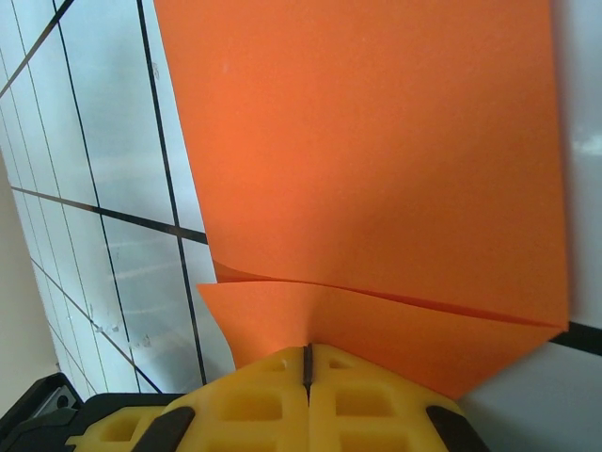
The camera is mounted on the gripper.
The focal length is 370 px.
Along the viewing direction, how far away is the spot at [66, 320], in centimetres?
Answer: Approximately 40.9 centimetres.
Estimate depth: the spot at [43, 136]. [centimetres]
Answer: Close to 27.7 centimetres.
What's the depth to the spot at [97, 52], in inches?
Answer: Somewhere near 6.2 inches.
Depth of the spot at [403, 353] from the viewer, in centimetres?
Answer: It's roughly 7.5 centimetres from the lens.
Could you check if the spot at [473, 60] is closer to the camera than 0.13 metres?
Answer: yes
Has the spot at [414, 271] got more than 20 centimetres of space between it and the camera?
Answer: no
